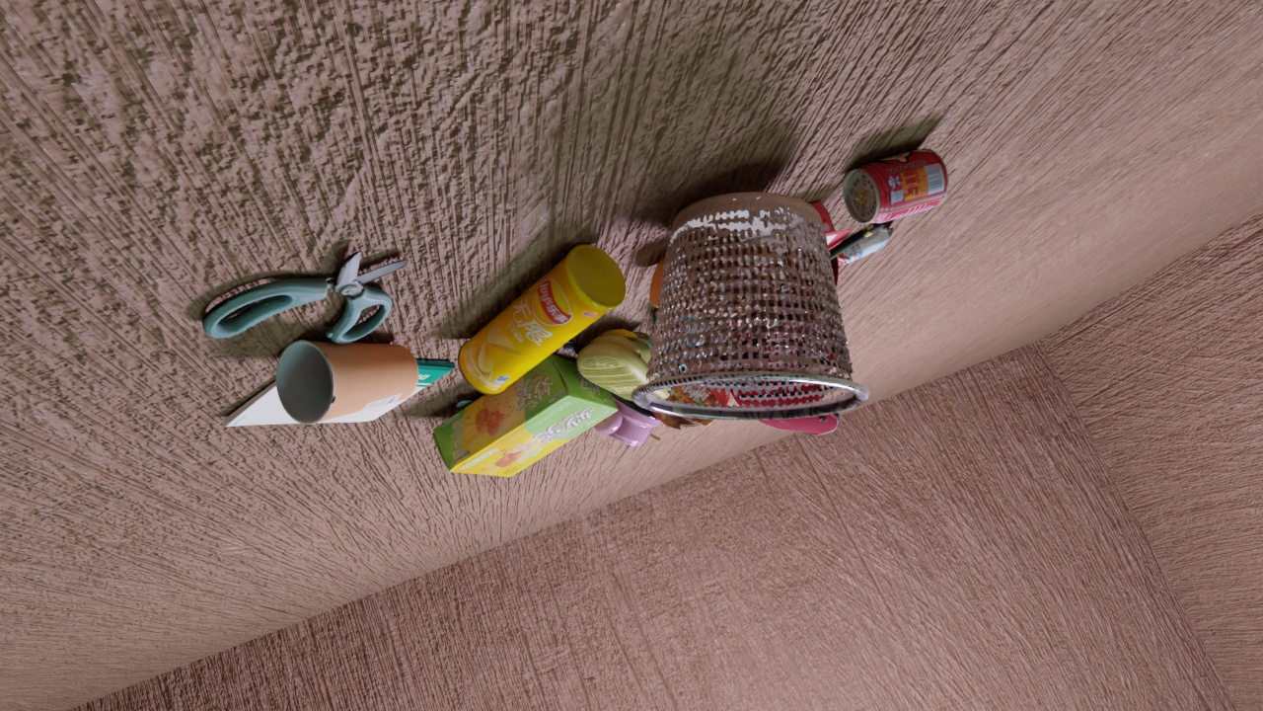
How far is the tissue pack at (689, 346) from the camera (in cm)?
122.7
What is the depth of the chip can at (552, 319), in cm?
94.1
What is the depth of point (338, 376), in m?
0.843
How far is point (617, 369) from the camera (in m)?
1.183
